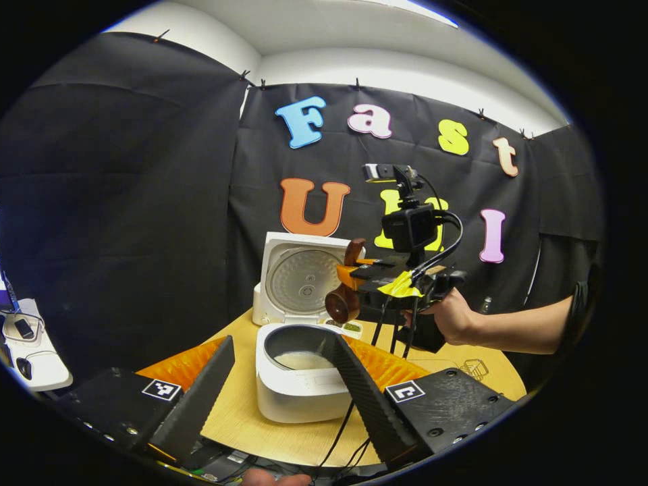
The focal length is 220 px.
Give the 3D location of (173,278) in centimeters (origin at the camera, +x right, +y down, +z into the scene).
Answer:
(-54.9, 14.9, 64.2)

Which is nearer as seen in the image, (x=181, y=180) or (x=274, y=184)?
(x=181, y=180)

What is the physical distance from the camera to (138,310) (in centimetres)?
50.1

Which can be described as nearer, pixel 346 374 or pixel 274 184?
pixel 346 374

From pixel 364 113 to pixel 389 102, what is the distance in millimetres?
174

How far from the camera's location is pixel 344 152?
2.980ft

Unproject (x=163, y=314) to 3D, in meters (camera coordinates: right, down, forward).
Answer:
(-0.590, 0.311, 0.602)

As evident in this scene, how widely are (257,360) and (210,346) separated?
0.251 metres

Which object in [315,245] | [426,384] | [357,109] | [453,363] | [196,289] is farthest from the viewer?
[357,109]

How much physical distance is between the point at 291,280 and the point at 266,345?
16.4 cm

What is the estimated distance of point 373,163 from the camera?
900 mm

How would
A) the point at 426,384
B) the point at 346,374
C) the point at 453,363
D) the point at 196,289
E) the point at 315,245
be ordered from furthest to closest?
the point at 196,289, the point at 453,363, the point at 315,245, the point at 346,374, the point at 426,384

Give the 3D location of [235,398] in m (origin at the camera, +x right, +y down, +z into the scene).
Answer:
(-0.162, 0.361, 0.300)

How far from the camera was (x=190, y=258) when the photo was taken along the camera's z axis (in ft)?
2.334

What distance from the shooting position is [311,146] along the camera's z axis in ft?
2.992

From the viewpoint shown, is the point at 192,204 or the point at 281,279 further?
the point at 192,204

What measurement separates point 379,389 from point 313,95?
4.051 feet

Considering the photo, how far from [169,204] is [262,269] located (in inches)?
19.58

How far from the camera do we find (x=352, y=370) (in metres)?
0.107

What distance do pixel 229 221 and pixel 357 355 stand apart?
3.033ft

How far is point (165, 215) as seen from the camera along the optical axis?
22.99 inches

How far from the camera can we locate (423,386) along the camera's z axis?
67mm

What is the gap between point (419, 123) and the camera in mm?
845
